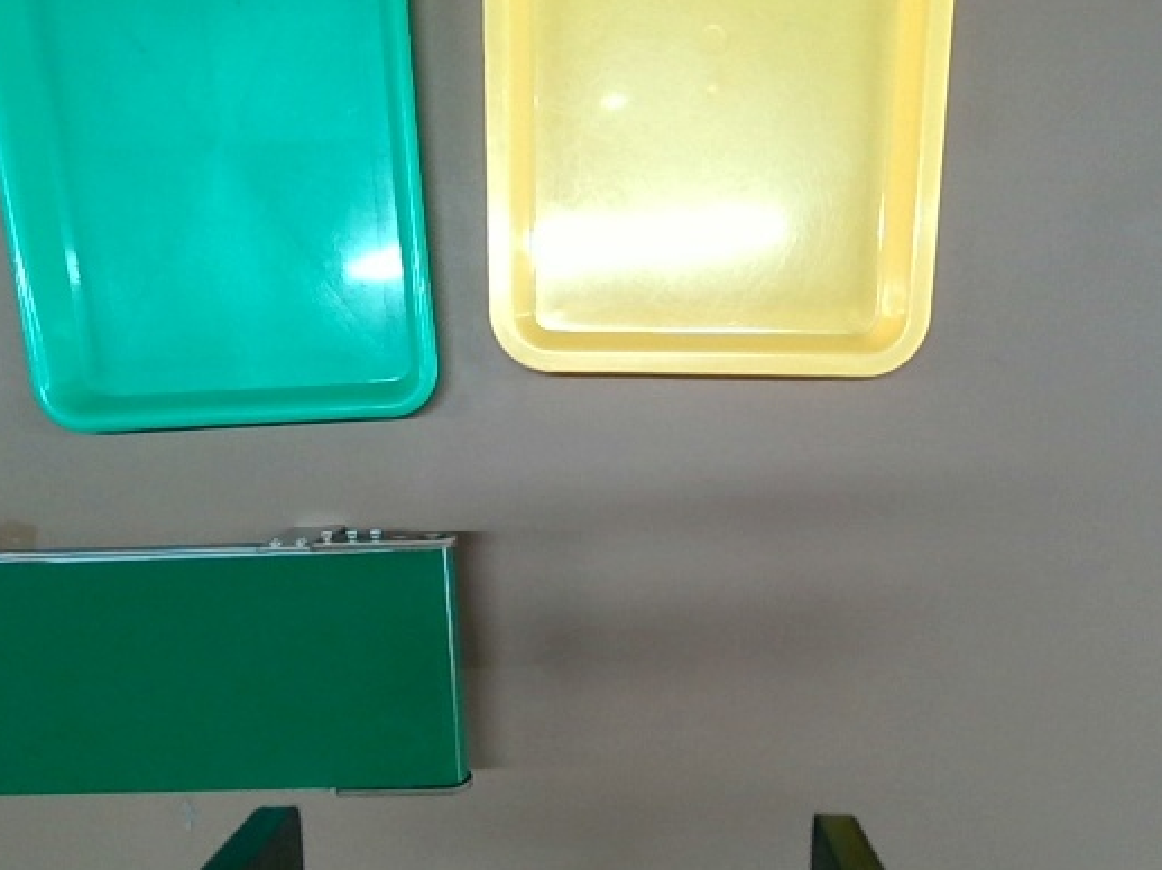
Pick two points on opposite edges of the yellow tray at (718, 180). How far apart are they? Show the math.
Actual span ≈ 26.7 cm
Opposite edges: (487, 178), (941, 178)
Span in pixels = 941 − 487 = 454 px
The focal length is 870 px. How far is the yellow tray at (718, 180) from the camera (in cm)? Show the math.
Distance = focal length × actual span / span in pixels = 870 × 26.7 / 454 = 51.2 cm
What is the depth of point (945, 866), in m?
0.612
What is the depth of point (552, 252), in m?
0.536
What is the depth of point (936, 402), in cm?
55.1
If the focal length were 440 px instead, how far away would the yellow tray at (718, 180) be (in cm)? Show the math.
Distance = focal length × actual span / span in pixels = 440 × 26.7 / 454 = 25.9 cm
